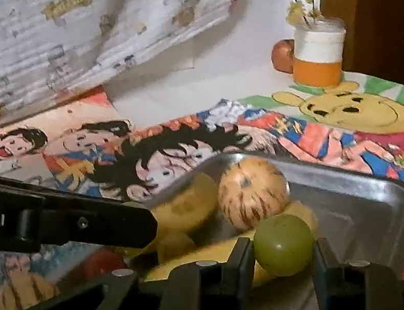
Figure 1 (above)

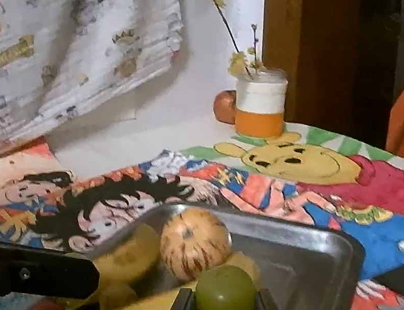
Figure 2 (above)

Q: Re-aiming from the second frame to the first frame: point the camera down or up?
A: Down.
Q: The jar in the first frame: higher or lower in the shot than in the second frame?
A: Higher.
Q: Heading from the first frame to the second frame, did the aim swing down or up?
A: Up.
